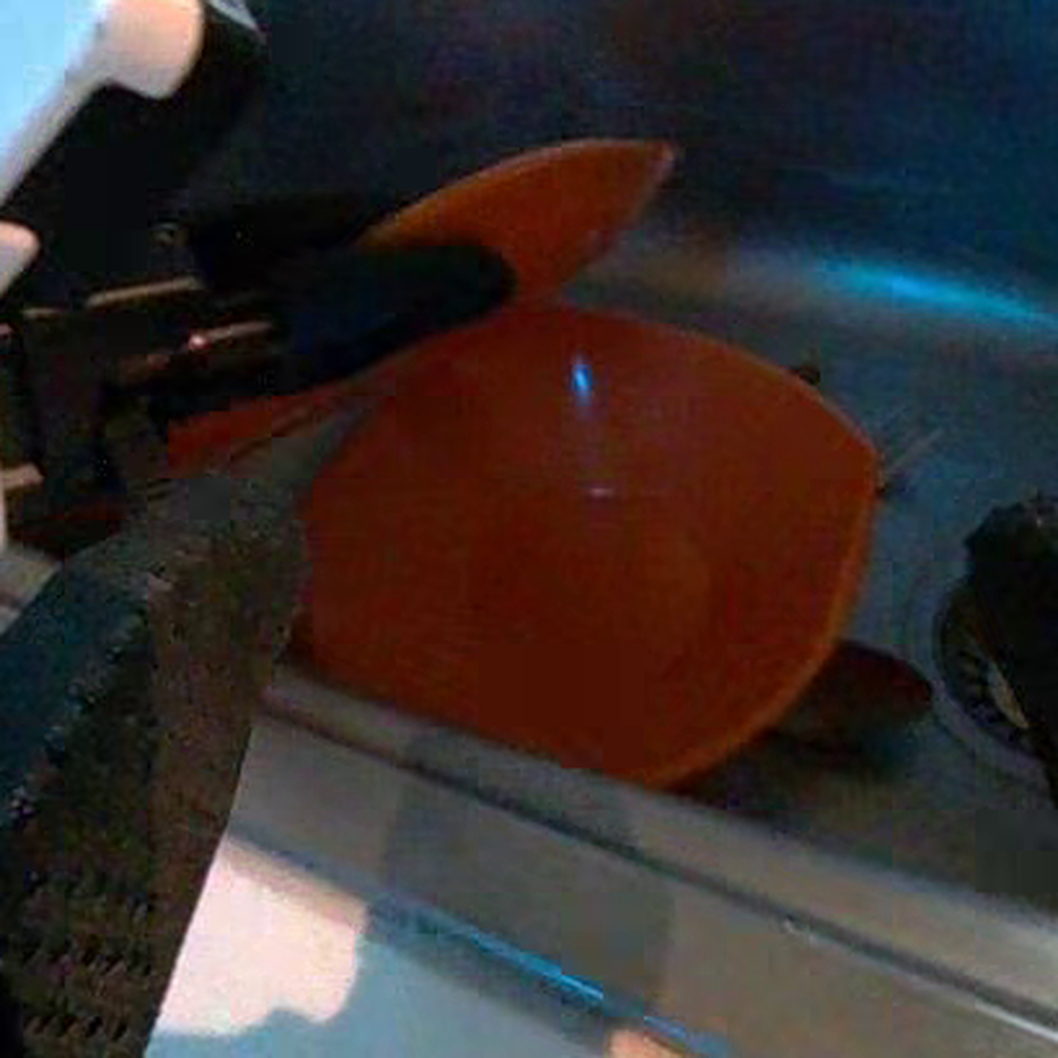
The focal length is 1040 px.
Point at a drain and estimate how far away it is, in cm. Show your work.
Position in the image: (966, 663)
Edge pixels: (944, 605), (1004, 746)
Size in the image = √((1004 - 944)² + (746 - 605)²) = 153 px
Physical size ≈ 5.4 cm
Depth = focal length × physical size / size in the image = 1040 × 5.4 / 153 = 36.7 cm
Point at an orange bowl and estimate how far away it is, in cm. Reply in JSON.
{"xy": [588, 547], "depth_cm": 39.3}
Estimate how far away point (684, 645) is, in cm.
35.8
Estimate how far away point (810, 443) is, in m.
0.369
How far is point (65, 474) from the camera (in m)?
0.170
